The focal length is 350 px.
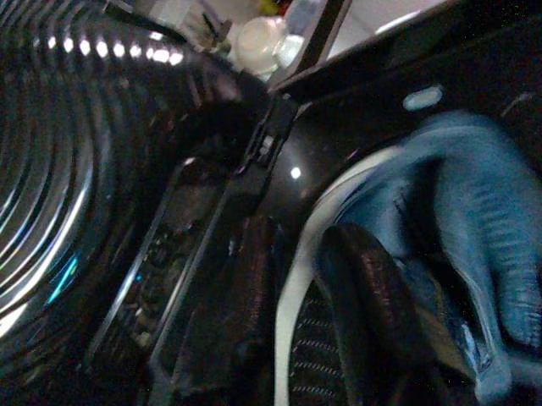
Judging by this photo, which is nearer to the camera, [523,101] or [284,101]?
[523,101]

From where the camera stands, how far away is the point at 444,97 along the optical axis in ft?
1.119

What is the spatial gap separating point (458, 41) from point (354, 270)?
33.2cm

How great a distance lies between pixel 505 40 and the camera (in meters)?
0.299

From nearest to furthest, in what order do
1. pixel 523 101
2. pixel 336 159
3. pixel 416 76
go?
1. pixel 523 101
2. pixel 416 76
3. pixel 336 159

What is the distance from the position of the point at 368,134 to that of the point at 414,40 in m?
0.114

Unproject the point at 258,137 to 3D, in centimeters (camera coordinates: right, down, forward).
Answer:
(-1.9, -8.1, 42.2)

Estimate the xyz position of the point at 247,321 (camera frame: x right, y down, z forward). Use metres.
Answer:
(-0.005, 0.022, 0.063)

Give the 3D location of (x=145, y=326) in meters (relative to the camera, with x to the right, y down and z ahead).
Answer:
(-0.138, 0.132, 0.366)

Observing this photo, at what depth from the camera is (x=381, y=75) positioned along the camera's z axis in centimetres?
38.6

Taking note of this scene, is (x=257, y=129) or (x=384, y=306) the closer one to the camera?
(x=384, y=306)

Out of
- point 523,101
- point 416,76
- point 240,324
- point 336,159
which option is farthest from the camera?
point 336,159

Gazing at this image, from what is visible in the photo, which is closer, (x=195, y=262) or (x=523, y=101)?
(x=523, y=101)

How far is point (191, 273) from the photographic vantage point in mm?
382

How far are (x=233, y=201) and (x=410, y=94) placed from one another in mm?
232

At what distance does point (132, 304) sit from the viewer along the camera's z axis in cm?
36.2

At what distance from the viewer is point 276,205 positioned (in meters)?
0.457

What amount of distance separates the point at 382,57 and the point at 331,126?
105 mm

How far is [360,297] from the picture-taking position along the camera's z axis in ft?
0.228

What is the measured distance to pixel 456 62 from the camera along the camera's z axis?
330 millimetres

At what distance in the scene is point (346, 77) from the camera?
40.3 centimetres

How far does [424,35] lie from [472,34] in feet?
0.133

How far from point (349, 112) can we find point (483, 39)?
0.158 metres
